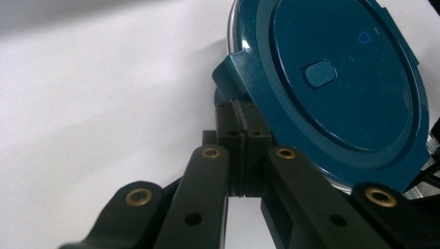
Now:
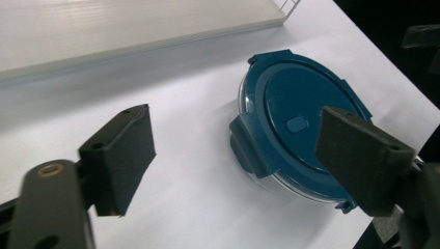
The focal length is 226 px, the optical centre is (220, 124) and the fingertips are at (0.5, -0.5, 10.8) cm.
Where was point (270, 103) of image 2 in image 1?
[280, 38]
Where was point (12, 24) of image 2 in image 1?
out of view
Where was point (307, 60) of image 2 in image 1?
out of view
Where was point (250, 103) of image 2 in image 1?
[248, 37]
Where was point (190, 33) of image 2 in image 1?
out of view
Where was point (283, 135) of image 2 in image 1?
[300, 90]
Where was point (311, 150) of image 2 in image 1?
[341, 117]
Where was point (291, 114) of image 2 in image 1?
[312, 58]
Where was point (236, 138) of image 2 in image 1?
[222, 93]
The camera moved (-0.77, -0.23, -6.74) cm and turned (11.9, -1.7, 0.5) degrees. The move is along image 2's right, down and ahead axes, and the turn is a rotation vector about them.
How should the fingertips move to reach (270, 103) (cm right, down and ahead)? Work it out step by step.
Same point in image 1: (280, 38)
Lens distortion: small
Corrected for the turn = (280, 38) rotated by (-11.9, 1.7, -0.5) degrees = (283, 88)
Shift in y = 88 - 103 = -15 px
Pixels from centre = 88 - 124 = -36 px
Depth = (focal length × move down - pixels from centre × move ahead) / shift = (226 × (-0.23) - (-36) × (-6.74)) / (-15) = (-51.98 - 242.64) / (-15) = -294.62 / (-15) = 19.6 cm
Right of the camera = (x - centre x) × depth / focal length = (270 - 220) × 19.6 / 226 = 4.3 cm
Down from the camera = (y - centre y) × depth / focal length = (103 - 124) × 19.6 / 226 = -1.8 cm
From the fingertips = (right, down, depth) - fingertips = (4.3, -1.8, 19.6) - (0.5, -0.5, 10.8) = (3.8, -1.3, 8.8) cm
Would closing now pinch that exact spot? no
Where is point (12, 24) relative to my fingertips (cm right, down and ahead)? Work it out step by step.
Same point in image 1: out of view, so can't triangulate
Estimated depth ≈ 19.7 cm
Right of the camera = (x - centre x) × depth / focal length = (12 - 220) × 19.7 / 226 = -18.1 cm
Down from the camera = (y - centre y) × depth / focal length = (24 - 124) × 19.7 / 226 = -8.7 cm
From the fingertips = (right, down, depth) - fingertips = (-18.1, -8.7, 19.7) - (0.5, -0.5, 10.8) = (-18.6, -8.2, 8.9) cm
Would closing now pinch that exact spot? no
